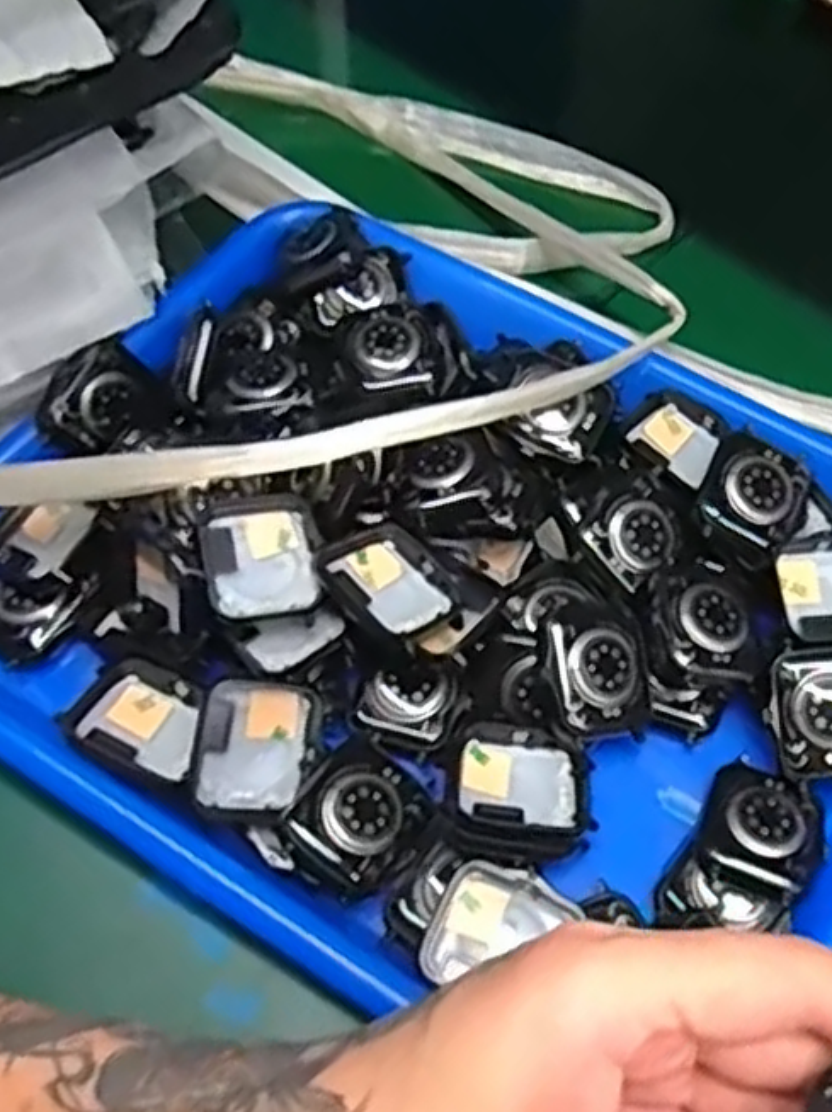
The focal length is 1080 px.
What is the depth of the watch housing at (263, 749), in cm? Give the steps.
Edge pixels: (257, 680), (258, 820)
Physical size ≈ 4.3 cm
Apparent size = √((258 − 257)² + (820 − 680)²) = 140 px
Depth = focal length × physical size / apparent size = 1080 × 4.3 / 140 = 33.2 cm
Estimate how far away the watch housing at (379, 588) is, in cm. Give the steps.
Edge pixels: (359, 533), (415, 637)
Physical size ≈ 3.9 cm
Apparent size = √((415 − 359)² + (637 − 533)²) = 118 px
Depth = focal length × physical size / apparent size = 1080 × 3.9 / 118 = 35.7 cm
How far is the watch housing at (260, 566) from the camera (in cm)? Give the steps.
Edge pixels: (249, 498), (268, 618)
Physical size ≈ 4.0 cm
Apparent size = √((268 − 249)² + (618 − 498)²) = 121 px
Depth = focal length × physical size / apparent size = 1080 × 4.0 / 121 = 35.7 cm
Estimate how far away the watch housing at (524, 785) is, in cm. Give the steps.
Edge pixels: (443, 799), (588, 798)
Physical size ≈ 4.5 cm
Apparent size = √((588 − 443)² + (799 − 798)²) = 145 px
Depth = focal length × physical size / apparent size = 1080 × 4.5 / 145 = 33.5 cm
